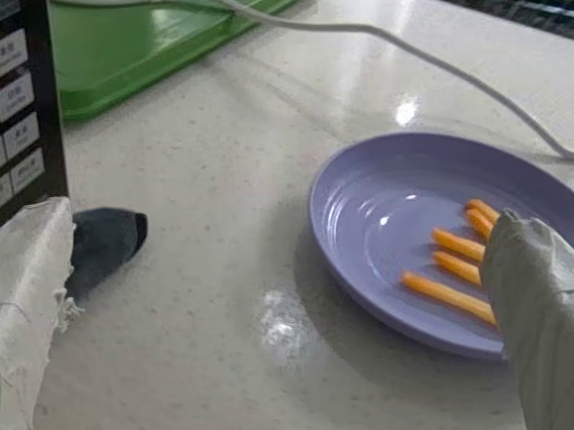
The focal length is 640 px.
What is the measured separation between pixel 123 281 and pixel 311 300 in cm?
11.1

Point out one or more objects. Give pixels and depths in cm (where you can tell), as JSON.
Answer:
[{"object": "white cable", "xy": [360, 28]}, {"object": "green board", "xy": [137, 20], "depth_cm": 55.2}]

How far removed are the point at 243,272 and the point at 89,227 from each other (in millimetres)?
95

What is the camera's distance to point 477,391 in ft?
1.158

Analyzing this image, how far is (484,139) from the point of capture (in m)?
0.536

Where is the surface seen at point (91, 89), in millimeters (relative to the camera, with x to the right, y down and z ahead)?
(-145, -93, 468)

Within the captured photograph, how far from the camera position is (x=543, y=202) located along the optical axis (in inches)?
18.16

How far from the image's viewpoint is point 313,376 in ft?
1.115

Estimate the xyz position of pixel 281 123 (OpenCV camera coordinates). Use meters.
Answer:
(-0.006, -0.070, 0.507)

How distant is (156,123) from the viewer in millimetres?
483

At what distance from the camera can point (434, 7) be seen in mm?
709

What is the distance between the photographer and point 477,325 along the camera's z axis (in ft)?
1.253

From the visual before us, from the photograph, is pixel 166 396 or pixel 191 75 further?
pixel 191 75

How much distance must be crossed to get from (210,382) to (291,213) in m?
0.144

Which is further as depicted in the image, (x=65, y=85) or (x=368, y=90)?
(x=368, y=90)

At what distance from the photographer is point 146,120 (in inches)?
19.06

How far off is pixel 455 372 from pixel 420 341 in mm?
29
